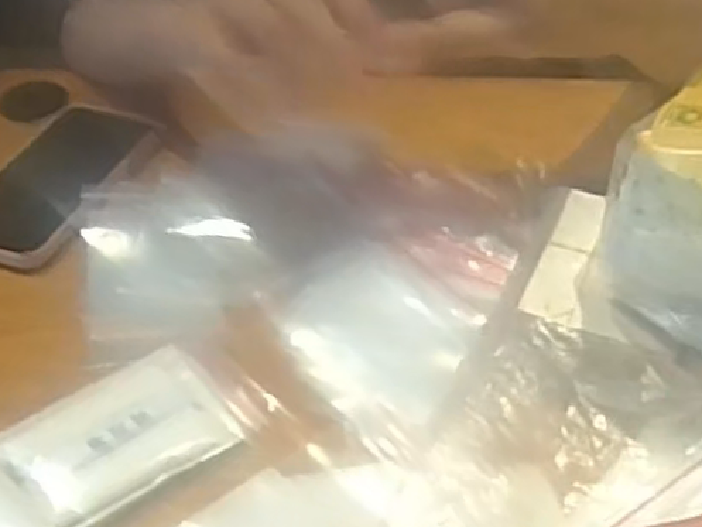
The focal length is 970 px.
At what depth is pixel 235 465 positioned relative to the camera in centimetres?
42.9

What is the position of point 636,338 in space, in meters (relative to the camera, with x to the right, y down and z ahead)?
(0.123, 0.033, 0.431)

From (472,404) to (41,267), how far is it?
263 mm

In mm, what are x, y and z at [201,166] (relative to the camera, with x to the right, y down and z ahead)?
(-91, -59, 584)

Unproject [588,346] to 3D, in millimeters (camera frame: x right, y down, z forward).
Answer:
(101, 36, 425)

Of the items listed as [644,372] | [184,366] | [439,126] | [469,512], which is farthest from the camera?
[439,126]

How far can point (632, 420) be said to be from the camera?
41.3 centimetres

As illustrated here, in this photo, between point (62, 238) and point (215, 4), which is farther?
point (62, 238)

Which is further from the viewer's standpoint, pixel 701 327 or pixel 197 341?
pixel 197 341

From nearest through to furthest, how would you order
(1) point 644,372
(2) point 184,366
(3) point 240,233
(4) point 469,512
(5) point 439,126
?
1. (4) point 469,512
2. (1) point 644,372
3. (2) point 184,366
4. (3) point 240,233
5. (5) point 439,126

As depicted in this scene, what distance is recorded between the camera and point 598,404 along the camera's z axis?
1.365ft

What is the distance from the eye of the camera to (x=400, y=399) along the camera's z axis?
0.445 metres

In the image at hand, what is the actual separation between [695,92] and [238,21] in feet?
0.700

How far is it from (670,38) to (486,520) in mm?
293

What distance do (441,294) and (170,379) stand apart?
0.465ft

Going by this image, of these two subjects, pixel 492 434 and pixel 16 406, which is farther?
pixel 16 406

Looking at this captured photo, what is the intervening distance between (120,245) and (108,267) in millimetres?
19

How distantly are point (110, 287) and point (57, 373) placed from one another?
0.173 ft

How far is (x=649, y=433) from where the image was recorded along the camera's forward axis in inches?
16.15

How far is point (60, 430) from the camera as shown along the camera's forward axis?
1.400 ft

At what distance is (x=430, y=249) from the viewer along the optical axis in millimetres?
518

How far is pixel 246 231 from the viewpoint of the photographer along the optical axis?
533 mm

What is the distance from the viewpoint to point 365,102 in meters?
0.607
